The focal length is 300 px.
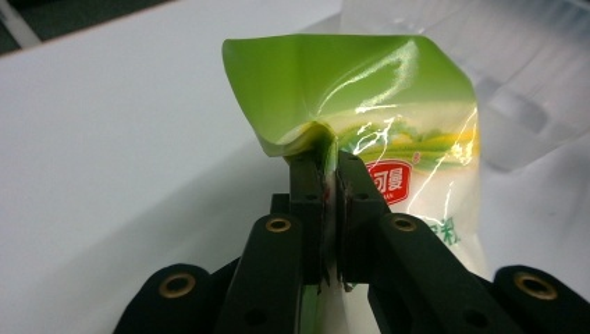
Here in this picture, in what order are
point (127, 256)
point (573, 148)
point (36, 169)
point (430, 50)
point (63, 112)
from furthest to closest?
1. point (573, 148)
2. point (63, 112)
3. point (36, 169)
4. point (127, 256)
5. point (430, 50)

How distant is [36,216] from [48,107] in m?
0.102

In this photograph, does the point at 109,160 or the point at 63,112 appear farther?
the point at 63,112

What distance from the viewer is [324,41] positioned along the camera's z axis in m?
0.121

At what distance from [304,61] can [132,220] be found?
6.48 inches

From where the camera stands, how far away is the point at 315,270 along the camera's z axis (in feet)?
0.266

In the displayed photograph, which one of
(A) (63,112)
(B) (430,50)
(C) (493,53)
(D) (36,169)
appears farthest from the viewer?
(C) (493,53)

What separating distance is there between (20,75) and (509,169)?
0.439 m

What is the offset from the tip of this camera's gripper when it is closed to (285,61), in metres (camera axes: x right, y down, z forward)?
(-0.013, -0.048, 0.003)

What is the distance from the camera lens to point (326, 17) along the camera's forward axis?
0.374 metres

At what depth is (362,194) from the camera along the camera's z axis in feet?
0.269

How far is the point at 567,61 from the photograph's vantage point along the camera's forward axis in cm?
29.2

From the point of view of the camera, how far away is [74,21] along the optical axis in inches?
50.79

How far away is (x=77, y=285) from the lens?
0.180 meters

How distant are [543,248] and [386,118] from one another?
0.203 m

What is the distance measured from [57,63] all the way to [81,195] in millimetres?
153

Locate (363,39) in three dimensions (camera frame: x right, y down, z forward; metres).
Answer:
(0.028, -0.053, 0.125)

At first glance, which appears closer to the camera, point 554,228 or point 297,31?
point 554,228

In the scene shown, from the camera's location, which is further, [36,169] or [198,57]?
[198,57]

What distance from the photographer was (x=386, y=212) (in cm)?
8.0

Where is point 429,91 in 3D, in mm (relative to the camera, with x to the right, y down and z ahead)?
(58, -33, 130)

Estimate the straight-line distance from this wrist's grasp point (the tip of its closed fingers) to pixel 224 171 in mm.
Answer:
137

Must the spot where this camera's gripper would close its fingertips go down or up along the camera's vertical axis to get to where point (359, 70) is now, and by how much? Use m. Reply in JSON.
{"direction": "up", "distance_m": 0.045}

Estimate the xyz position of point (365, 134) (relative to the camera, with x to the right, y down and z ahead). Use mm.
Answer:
(27, -13, 117)

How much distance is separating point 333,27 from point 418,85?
0.270 meters

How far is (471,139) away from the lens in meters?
0.137

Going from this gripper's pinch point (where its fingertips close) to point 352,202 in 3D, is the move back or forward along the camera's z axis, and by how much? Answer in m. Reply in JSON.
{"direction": "back", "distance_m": 0.035}
